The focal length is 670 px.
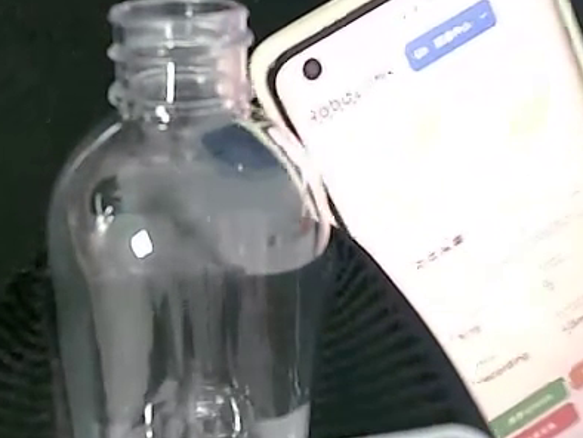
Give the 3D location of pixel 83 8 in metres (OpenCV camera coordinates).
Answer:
(-0.043, -0.044, 0.134)

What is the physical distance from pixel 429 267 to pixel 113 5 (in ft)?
0.334

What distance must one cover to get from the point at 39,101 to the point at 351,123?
2.83 inches

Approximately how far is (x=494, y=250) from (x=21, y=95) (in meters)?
0.124

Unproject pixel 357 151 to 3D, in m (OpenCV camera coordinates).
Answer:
(0.016, -0.016, 0.164)

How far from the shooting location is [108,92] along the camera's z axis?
0.141 m

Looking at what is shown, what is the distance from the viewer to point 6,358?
3.77 inches

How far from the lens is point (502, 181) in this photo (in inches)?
6.94

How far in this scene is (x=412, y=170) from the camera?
0.169m

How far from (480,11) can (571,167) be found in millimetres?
49

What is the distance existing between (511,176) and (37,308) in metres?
0.122

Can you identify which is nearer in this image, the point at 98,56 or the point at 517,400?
the point at 98,56

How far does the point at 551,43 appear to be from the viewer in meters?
0.168

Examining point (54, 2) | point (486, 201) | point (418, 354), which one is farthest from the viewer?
point (486, 201)

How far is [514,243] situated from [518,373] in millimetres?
39

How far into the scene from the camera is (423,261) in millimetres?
178

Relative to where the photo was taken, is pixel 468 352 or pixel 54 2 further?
pixel 468 352

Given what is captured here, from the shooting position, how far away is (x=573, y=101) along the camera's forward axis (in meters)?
0.175

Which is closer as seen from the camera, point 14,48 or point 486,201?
point 14,48

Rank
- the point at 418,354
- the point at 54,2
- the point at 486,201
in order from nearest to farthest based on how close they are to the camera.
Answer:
the point at 418,354 → the point at 54,2 → the point at 486,201

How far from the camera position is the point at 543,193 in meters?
0.180

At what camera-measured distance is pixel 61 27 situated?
13.4 centimetres

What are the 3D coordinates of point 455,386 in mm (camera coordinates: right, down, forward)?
(22, 22, 94)
